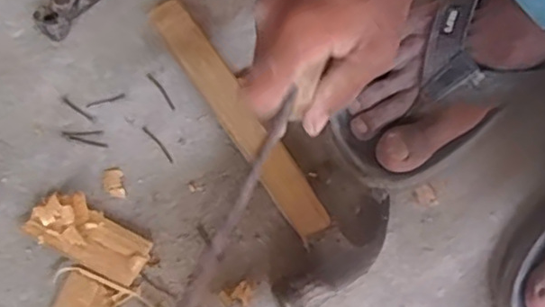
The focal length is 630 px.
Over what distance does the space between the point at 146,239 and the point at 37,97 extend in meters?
0.14

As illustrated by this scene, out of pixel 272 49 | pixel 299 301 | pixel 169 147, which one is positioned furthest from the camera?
pixel 169 147

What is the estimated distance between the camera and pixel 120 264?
41.8cm

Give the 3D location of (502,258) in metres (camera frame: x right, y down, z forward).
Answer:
(0.160, 0.074, 0.441)

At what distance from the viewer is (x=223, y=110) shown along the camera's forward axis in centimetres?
44.8

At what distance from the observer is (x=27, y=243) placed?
0.42 m

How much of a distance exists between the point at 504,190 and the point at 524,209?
0.02m

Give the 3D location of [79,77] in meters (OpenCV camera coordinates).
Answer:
(-0.146, -0.057, 0.470)

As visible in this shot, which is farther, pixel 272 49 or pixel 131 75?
pixel 131 75

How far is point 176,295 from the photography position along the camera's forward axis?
42.2cm

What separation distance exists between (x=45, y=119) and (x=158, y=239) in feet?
0.41

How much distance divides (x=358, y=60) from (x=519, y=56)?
148mm

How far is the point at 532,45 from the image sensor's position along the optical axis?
426 mm

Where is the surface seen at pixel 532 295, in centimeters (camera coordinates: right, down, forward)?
(16.9, 9.3, 41.0)

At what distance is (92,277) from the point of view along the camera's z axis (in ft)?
1.36

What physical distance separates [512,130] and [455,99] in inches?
2.81

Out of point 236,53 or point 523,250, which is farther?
point 236,53

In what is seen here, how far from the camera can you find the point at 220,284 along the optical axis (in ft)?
1.40

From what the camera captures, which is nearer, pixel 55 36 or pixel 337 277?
pixel 337 277

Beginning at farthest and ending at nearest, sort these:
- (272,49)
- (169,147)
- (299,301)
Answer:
(169,147) > (299,301) > (272,49)

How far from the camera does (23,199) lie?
1.435ft

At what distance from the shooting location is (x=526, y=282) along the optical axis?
417 millimetres

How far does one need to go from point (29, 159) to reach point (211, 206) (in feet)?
0.45
